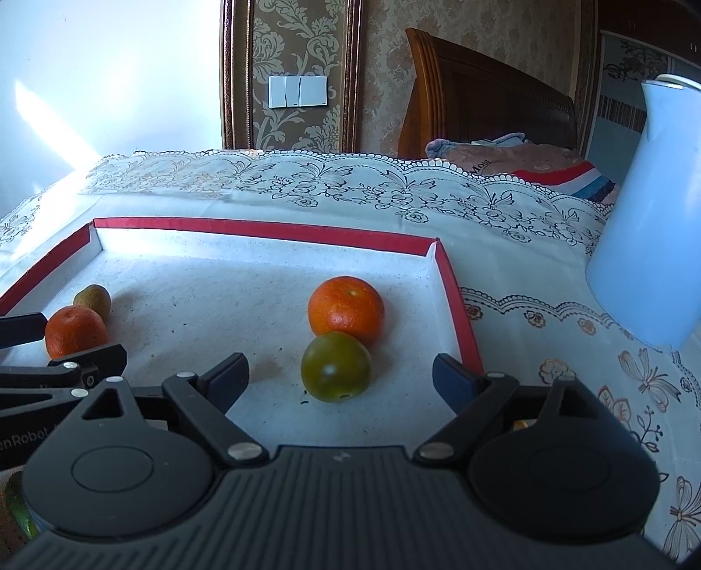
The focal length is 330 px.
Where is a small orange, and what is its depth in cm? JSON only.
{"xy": [344, 303], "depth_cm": 17.2}
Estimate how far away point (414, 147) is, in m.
1.069
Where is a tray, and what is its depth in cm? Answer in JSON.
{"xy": [198, 290], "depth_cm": 22.2}
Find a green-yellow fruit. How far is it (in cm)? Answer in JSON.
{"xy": [96, 297], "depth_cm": 17.7}
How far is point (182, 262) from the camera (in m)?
0.247
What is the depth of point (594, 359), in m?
0.176
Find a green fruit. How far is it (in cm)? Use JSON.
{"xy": [337, 371], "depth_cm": 14.1}
